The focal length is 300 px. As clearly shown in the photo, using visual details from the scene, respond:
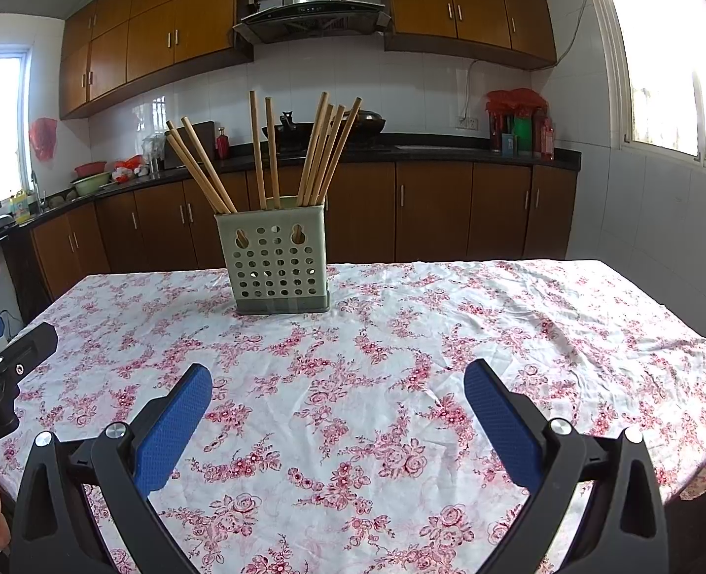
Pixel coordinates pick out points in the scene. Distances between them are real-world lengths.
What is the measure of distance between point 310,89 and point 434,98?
831 millimetres

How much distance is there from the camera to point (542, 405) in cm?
23.3

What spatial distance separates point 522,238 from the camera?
1584mm

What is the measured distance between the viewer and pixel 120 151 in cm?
175.8

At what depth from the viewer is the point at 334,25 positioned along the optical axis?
1331 millimetres

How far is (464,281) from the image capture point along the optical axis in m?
0.469

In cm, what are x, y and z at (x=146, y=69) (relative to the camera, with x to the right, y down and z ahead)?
(-129.0, -136.6, 120.7)

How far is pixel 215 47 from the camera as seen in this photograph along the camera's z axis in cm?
120.7

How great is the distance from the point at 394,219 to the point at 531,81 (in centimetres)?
163.3

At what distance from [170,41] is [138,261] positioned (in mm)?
1440

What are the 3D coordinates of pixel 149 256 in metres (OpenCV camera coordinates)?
(-1.259, -0.183, 1.579)

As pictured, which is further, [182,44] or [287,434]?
[182,44]

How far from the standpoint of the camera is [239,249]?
1.157 ft

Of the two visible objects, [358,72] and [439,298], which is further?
[358,72]

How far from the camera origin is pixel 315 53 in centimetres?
156.4

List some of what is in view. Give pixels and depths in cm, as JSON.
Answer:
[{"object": "holder", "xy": [275, 268], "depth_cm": 36.9}]

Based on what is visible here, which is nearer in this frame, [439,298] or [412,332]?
[412,332]

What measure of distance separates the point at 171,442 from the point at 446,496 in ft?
0.626
